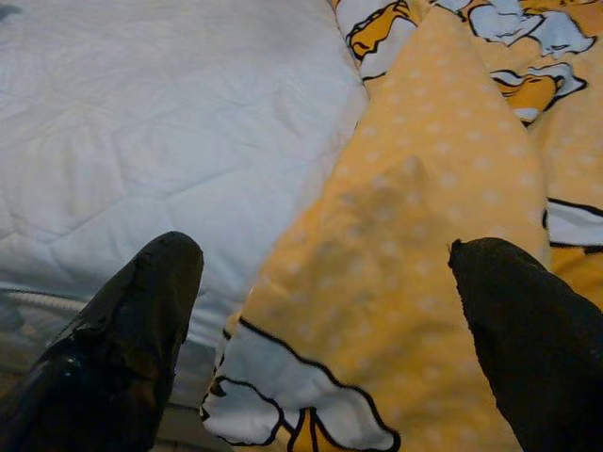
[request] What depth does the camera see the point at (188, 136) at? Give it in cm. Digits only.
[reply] 38.9
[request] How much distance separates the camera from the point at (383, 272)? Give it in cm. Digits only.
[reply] 29.0
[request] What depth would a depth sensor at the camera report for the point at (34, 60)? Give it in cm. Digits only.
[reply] 49.0
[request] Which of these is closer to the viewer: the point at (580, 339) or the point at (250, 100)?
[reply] point at (580, 339)
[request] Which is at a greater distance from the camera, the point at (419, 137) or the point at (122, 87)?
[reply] point at (122, 87)
